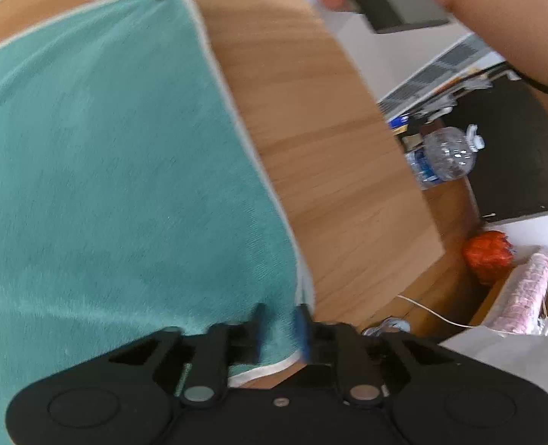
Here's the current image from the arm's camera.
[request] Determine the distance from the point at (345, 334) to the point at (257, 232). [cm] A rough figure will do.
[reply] Just about 7 centimetres.
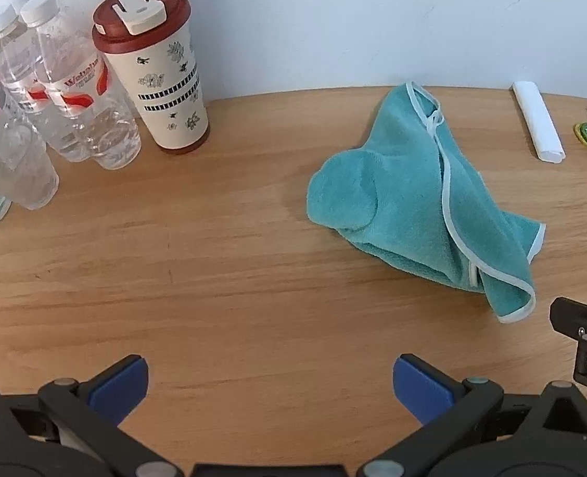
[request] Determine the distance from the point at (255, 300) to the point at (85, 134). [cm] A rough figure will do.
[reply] Just about 24 centimetres.
